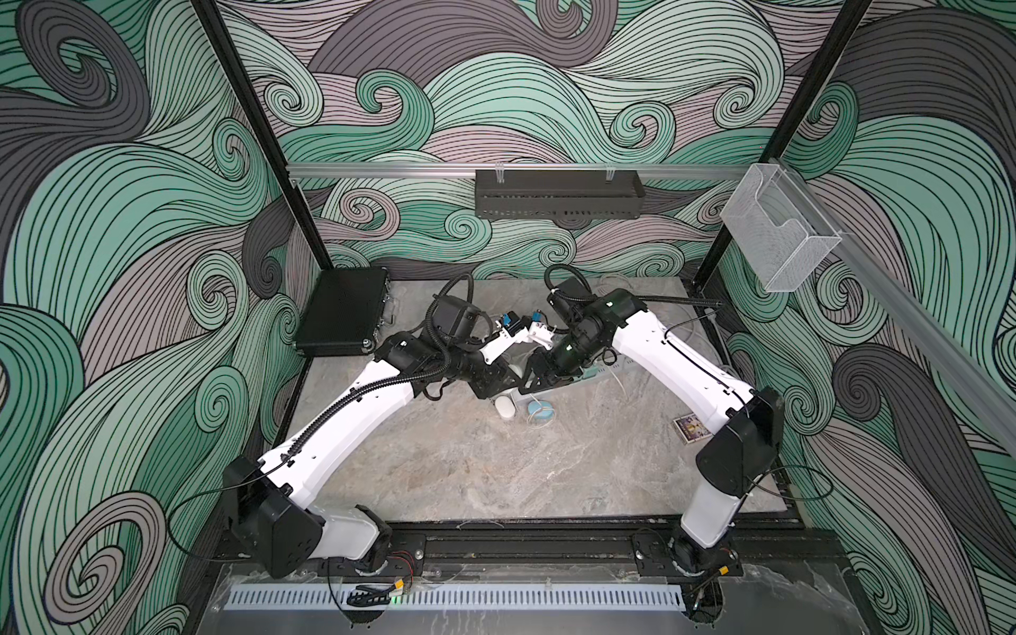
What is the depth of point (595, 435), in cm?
91.2
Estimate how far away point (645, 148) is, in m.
0.95
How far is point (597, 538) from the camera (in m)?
0.78
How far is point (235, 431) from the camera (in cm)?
81.7
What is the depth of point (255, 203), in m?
0.89
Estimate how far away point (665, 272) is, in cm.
126.1
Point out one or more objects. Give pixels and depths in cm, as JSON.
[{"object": "white earbud case", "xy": [505, 407], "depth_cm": 93.4}, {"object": "black carbon-pattern briefcase", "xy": [344, 310], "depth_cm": 109.0}, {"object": "white slotted cable duct", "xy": [668, 595], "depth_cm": 71.2}, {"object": "black aluminium base rail", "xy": [648, 549], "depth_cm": 75.1}]
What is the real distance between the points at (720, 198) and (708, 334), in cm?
38.1
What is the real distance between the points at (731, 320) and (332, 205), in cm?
118.6
